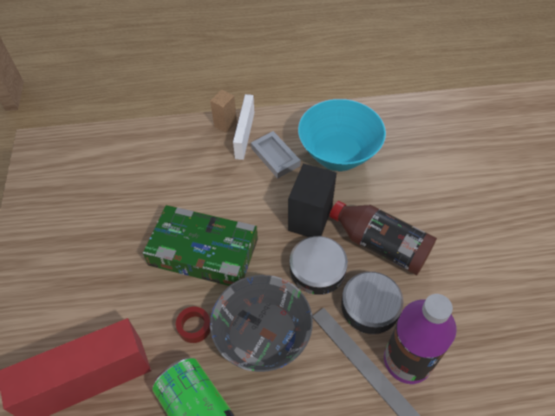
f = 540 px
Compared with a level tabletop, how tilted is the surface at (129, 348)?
About 1 deg.
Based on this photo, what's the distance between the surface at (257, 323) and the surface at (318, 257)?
About 129 mm.
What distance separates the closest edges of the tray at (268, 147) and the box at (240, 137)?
About 9 mm.
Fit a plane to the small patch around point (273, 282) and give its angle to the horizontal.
About 68 deg.
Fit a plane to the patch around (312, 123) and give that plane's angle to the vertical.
About 28 deg.
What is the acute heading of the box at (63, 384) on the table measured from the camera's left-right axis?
About 25 deg.
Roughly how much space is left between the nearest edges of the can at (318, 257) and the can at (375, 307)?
About 11 mm.
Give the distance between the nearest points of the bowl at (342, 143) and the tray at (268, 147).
About 21 mm.
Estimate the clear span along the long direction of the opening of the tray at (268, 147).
About 65 mm.
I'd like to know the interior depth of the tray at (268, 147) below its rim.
About 8 mm.
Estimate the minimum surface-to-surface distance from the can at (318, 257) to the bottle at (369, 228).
About 22 mm.
